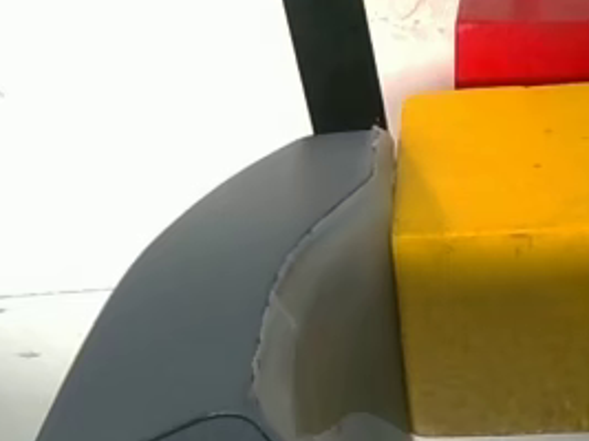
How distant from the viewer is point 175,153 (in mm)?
219

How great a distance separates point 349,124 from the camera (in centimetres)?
20.5

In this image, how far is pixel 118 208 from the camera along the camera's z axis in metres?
0.23

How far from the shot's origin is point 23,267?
0.25 metres

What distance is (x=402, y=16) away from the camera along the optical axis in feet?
0.62

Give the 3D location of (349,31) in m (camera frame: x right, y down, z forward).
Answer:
(0.013, -0.042, 0.193)

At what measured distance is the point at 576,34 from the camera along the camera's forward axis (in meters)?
0.14

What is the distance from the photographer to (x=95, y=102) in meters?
0.22

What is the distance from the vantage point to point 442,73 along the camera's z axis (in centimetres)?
19.4

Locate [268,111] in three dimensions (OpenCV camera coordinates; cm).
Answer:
(-0.6, -2.6, 20.8)

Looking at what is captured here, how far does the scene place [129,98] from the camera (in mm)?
214

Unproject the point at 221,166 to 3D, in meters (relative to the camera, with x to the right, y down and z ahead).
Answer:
(-0.018, -0.013, 0.219)
